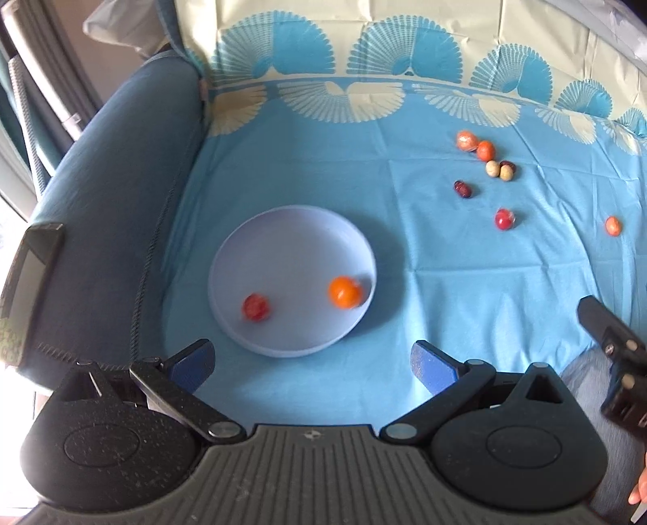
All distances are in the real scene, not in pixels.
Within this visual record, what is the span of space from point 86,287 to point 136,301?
0.241 feet

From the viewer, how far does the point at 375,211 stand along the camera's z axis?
421 mm

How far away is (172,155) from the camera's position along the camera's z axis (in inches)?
17.12

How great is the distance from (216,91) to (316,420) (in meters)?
0.65

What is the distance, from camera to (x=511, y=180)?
0.43 metres

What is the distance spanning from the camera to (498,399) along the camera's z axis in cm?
8.1

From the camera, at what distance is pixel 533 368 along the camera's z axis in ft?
0.26

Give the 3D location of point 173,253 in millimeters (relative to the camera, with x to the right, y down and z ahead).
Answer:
(-209, -25, 407)

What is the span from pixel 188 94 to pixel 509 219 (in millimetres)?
609

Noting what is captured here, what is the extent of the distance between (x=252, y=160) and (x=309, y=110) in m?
0.17

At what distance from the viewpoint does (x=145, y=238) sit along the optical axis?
35.7 centimetres

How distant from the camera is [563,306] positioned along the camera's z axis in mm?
315

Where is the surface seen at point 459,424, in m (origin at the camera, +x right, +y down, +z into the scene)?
(0.034, 0.036, 0.058)

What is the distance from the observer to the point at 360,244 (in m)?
0.37

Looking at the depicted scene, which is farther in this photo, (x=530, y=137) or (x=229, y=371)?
(x=530, y=137)

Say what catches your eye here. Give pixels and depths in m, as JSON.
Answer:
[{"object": "round orange fruit", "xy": [344, 291], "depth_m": 0.329}, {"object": "mottled red fruit", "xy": [255, 306], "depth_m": 0.331}, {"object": "blue fan-patterned cloth", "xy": [464, 282], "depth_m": 0.353}, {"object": "pale lilac round plastic plate", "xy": [282, 242], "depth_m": 0.394}]

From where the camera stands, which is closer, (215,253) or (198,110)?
(215,253)

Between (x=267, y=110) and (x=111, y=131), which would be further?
(x=267, y=110)
